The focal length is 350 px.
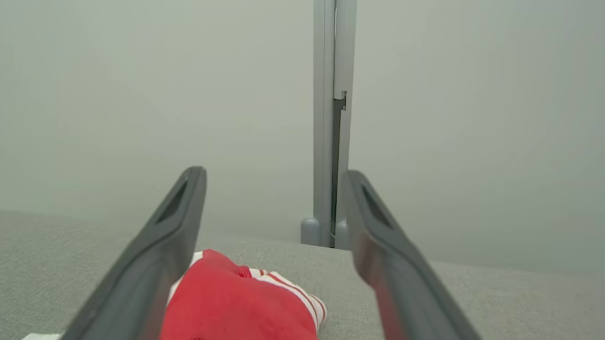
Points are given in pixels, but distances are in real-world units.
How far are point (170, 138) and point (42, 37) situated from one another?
351 millimetres

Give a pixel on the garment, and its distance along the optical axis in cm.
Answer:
(244, 339), 17.9 cm

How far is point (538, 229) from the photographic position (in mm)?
622

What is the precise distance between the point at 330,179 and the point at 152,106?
1.288ft

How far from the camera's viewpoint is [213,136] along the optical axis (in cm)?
67.8

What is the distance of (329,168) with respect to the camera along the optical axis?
2.175 ft

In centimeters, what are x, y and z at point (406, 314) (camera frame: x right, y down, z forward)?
(1.9, 2.7, 6.7)

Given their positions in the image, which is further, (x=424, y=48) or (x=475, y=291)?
(x=424, y=48)

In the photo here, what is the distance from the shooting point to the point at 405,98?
58.1 centimetres

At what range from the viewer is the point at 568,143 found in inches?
21.99

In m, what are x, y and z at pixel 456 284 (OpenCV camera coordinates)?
(0.156, 0.117, 0.363)

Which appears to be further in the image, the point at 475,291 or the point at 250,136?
the point at 250,136

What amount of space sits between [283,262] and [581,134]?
50.9 cm

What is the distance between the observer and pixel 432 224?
25.96 inches

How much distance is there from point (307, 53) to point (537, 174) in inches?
17.04

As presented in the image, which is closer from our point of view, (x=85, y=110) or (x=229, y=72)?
(x=229, y=72)

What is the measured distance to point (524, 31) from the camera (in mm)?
512

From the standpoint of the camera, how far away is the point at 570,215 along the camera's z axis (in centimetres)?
60.1
